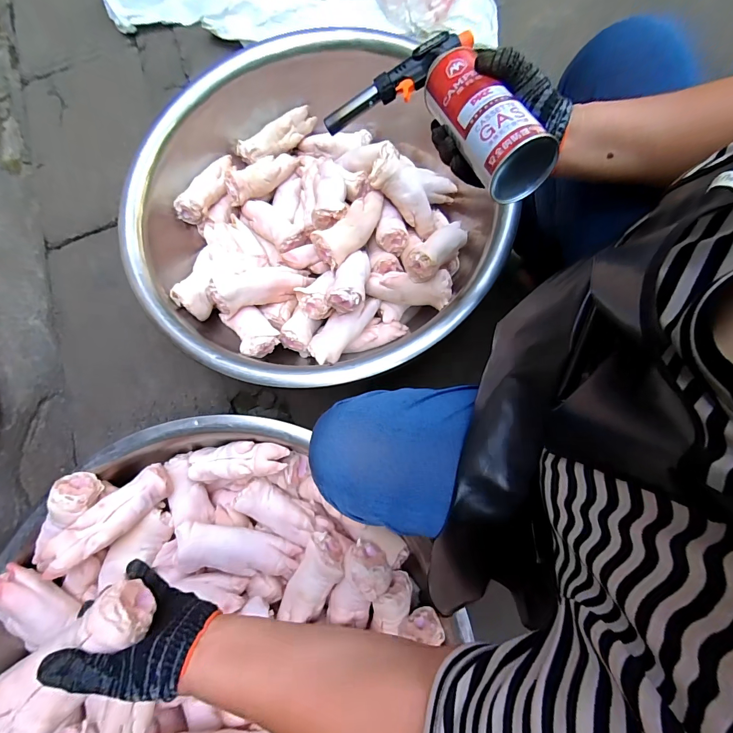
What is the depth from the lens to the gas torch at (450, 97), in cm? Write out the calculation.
Edges: (413, 50), (531, 194)
True size across the view ≈ 19.5 cm
Apparent size = sqrt((531 - 413)^2 + (194 - 50)^2) = 186 px
Focal length ≈ 370 px
Distance from the camera = focal length * true size / apparent size = 370 * 19.5 / 186 = 38.8 cm
